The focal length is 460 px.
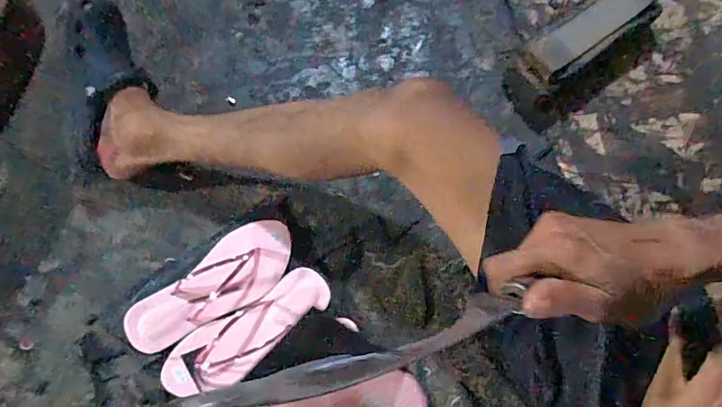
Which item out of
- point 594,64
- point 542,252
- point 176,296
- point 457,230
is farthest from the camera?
point 594,64

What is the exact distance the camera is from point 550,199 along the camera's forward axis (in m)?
0.642

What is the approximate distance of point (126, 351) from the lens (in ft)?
2.002

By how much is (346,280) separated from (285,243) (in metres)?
0.101

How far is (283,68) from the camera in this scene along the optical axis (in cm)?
73.9

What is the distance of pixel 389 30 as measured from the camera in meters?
0.746

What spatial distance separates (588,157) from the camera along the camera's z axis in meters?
0.667

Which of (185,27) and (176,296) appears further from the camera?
(185,27)

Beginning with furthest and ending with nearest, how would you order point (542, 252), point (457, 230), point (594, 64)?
point (594, 64) > point (457, 230) > point (542, 252)

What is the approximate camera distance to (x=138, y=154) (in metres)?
0.631

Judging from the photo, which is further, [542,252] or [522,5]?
[522,5]

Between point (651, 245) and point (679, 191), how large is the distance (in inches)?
15.57

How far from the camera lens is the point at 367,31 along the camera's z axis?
744 millimetres

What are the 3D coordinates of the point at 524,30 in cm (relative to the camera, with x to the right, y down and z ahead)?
(25.1, -26.5, 72.5)

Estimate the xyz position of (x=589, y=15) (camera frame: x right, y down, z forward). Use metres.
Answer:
(0.332, -0.272, 0.689)

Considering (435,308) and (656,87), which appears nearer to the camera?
(435,308)

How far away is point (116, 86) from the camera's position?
0.678 m

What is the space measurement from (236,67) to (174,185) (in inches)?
8.38

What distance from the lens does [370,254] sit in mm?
658

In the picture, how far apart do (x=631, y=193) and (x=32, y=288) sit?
0.851 meters

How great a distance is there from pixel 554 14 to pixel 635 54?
13.1cm

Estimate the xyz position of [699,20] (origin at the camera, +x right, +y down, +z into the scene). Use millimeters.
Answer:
(506, -273, 709)

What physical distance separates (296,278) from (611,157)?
18.93 inches
